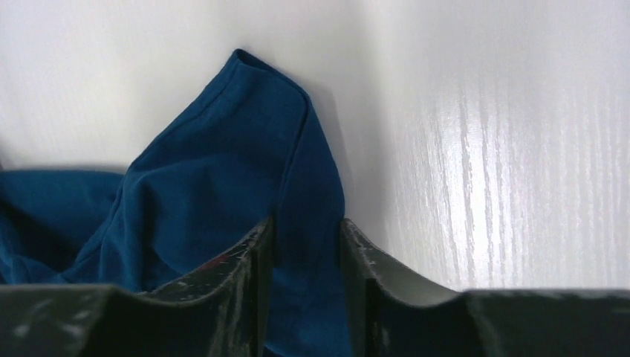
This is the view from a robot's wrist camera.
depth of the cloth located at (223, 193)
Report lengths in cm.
About 14.5 cm from the camera.
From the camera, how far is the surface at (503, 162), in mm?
It's about 133 mm away.
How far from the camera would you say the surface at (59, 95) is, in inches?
I'd estimate 6.8 in.
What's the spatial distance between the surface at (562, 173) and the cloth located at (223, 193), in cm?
I'd say 14.3 cm.
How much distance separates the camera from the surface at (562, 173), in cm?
It's roughly 13.0 cm from the lens.
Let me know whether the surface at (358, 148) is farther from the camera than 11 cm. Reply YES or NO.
YES
